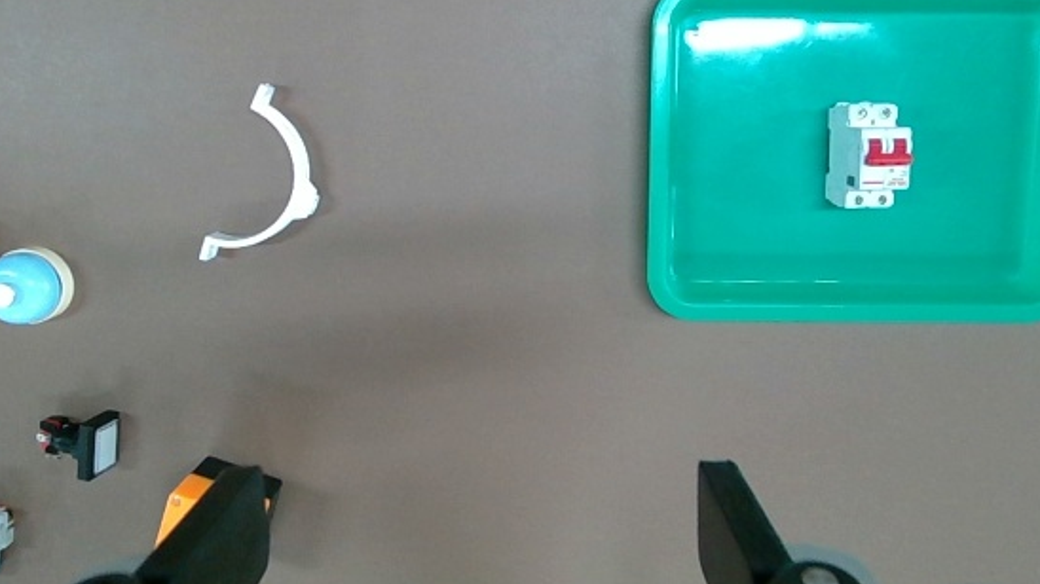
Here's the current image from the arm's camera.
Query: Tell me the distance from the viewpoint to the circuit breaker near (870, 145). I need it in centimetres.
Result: Roughly 52.1cm.
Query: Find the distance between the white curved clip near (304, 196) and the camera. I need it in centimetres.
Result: Roughly 58.7cm.
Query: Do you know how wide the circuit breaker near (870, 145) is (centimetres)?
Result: Roughly 6.1cm.
